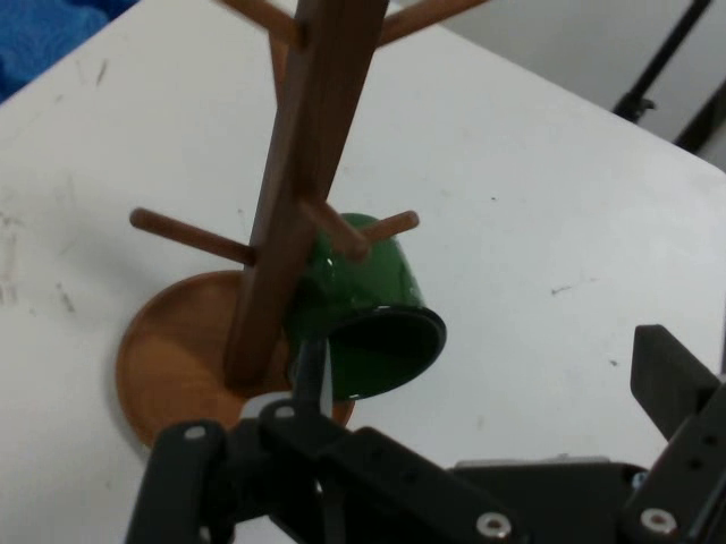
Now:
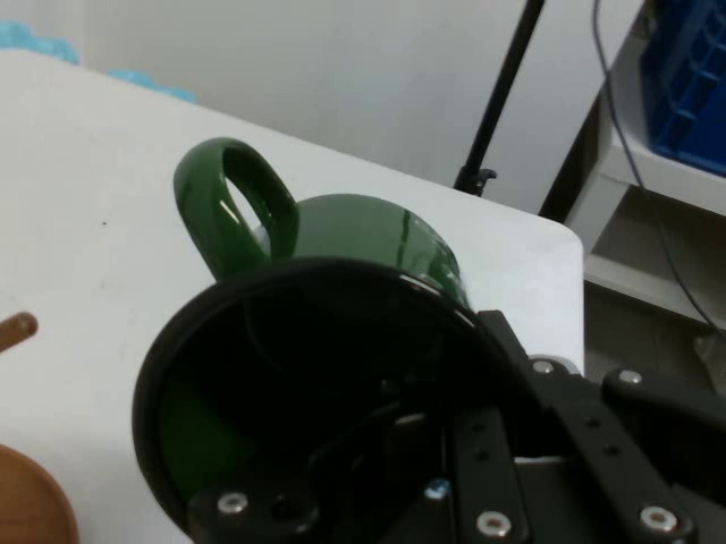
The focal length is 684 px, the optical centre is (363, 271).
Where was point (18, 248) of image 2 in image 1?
hidden
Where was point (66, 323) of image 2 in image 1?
hidden
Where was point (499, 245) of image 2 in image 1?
[660, 181]
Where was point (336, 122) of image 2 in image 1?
[496, 21]
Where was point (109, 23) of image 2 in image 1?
out of view
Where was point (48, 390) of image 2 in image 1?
hidden
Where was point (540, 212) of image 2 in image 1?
[672, 140]
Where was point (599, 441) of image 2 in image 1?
on the gripper
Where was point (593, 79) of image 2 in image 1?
out of view
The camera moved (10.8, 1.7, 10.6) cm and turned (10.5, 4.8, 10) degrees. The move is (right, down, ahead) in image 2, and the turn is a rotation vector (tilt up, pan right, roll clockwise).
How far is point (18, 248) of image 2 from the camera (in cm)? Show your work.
Match in image 1: hidden, so can't triangulate
Depth ≈ 48.3 cm
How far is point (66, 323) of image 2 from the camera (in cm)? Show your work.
Match in image 1: hidden, so can't triangulate
Depth ≈ 44.7 cm
